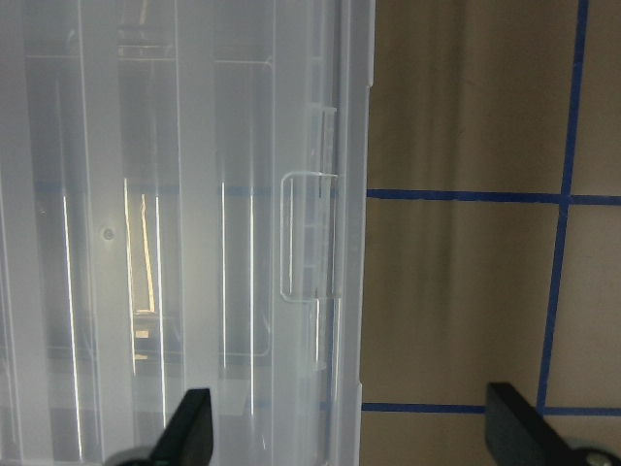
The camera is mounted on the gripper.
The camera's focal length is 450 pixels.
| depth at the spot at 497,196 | 0.468m. |
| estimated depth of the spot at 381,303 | 0.487m. |
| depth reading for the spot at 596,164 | 0.463m. |
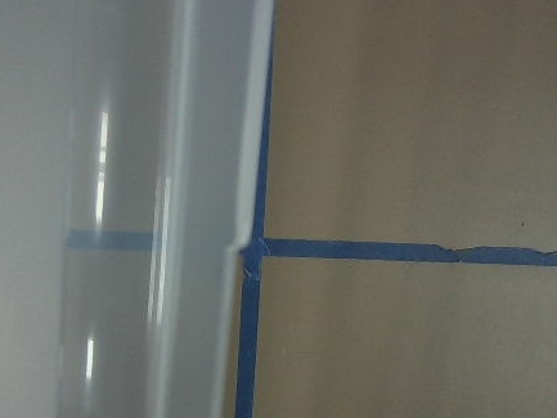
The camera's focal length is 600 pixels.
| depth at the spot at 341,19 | 0.305m. |
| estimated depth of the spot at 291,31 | 0.304m. |
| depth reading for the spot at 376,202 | 0.324m. |
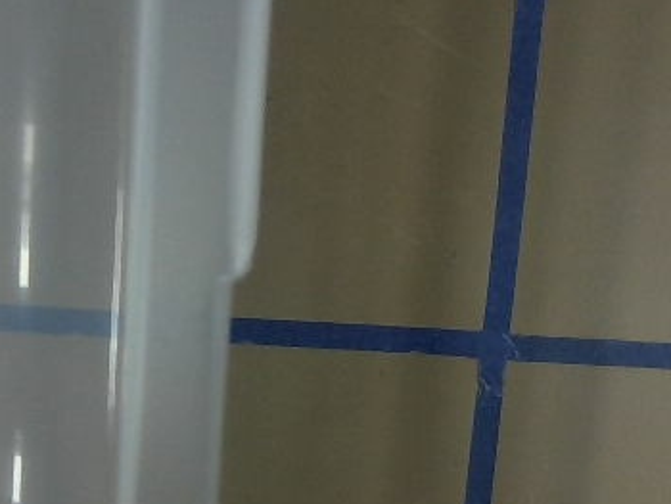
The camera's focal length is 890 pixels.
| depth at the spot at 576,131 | 0.313m. |
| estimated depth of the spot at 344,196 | 0.313m. |
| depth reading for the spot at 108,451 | 0.325m. |
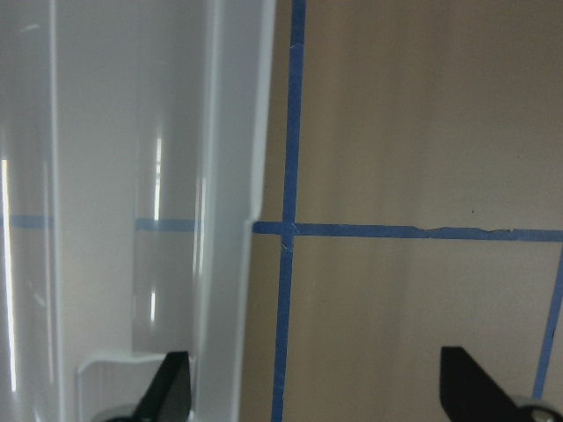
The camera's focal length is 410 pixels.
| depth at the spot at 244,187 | 0.313m. |
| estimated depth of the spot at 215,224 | 0.317m. |
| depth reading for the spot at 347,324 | 0.344m. |
